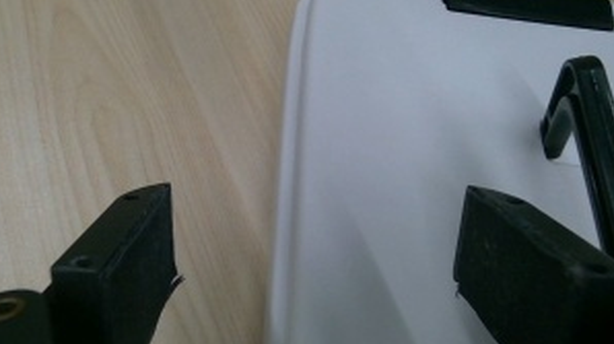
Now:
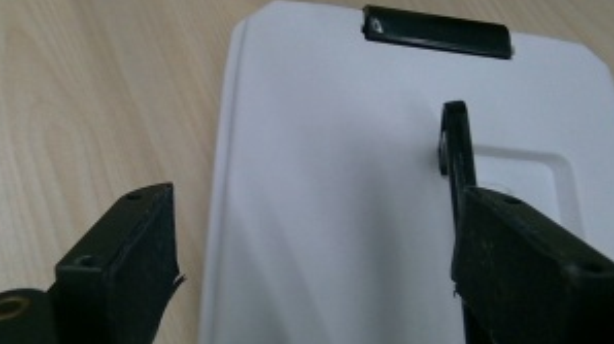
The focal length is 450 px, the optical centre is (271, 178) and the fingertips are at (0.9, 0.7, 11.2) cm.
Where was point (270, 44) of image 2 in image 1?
[342, 14]
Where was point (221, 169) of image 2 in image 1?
[290, 152]
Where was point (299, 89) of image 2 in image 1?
[377, 62]
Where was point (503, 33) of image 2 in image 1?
[604, 4]
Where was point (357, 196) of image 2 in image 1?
[449, 180]
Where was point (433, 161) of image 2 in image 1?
[536, 142]
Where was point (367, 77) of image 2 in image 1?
[452, 49]
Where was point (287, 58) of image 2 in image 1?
[361, 29]
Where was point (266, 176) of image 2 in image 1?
[343, 156]
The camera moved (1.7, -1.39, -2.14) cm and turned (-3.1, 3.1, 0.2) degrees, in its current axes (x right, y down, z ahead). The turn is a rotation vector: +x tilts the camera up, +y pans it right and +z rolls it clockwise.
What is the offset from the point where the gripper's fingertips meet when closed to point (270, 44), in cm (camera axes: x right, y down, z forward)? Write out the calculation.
In image 1: (342, 14)
Lens distortion: small
Corrected for the turn = (342, 14) rotated by (3.1, -3.1, -0.2) degrees = (318, -13)
Shift in y = -13 - 44 = -57 px
Pixels from centre = -13 - 178 = -191 px
Depth = (focal length * move down - pixels from centre * move ahead) / shift = (450 * (-1.39) - (-191) * (-2.14)) / (-57) = (-625.5 - 408.74) / (-57) = -1034.24 / (-57) = 18.1 cm
Right of the camera = (x - centre x) * depth / focal length = (270 - 271) * 18.1 / 450 = 0.0 cm
Down from the camera = (y - centre y) * depth / focal length = (44 - 178) * 18.1 / 450 = -5.4 cm
From the fingertips = (right, down, depth) - fingertips = (0.0, -5.4, 18.1) - (0.9, 0.7, 11.2) = (-0.9, -6.1, 6.9) cm
Between the fingers? no
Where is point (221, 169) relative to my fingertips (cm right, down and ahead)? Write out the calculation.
In image 1: (290, 152)
Lens distortion: small
Corrected for the turn = (290, 152) rotated by (3.1, -3.1, -0.2) degrees = (266, 127)
Shift in x = 266 - 221 = 45 px
Pixels from centre = 266 - 271 = -5 px
Depth = (focal length * move right - pixels from centre * move ahead) / shift = (450 * 1.7 - (-5) * (-2.14)) / 45 = (765 - 10.7) / 45 = 754.3 / 45 = 16.8 cm
Right of the camera = (x - centre x) * depth / focal length = (221 - 271) * 16.8 / 450 = -1.9 cm
Down from the camera = (y - centre y) * depth / focal length = (169 - 178) * 16.8 / 450 = -0.3 cm
From the fingertips = (right, down, depth) - fingertips = (-1.9, -0.3, 16.8) - (0.9, 0.7, 11.2) = (-2.8, -1.0, 5.6) cm
Between the fingers? no
